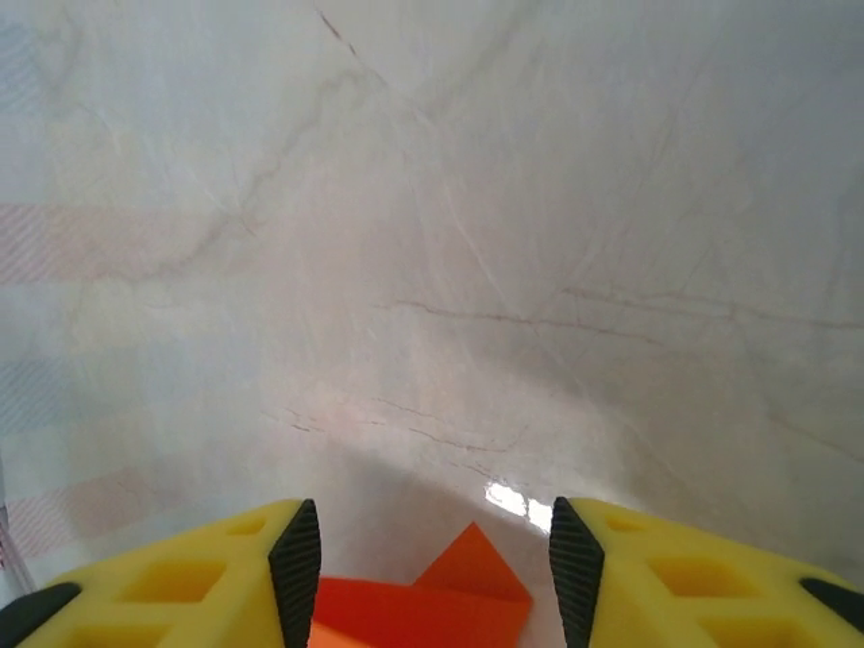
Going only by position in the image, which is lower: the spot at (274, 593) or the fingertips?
the spot at (274, 593)
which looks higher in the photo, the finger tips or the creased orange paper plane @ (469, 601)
the finger tips
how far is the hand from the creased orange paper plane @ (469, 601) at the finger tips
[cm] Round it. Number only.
4
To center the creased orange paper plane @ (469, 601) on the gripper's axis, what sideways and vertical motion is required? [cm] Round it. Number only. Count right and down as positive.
1, 3
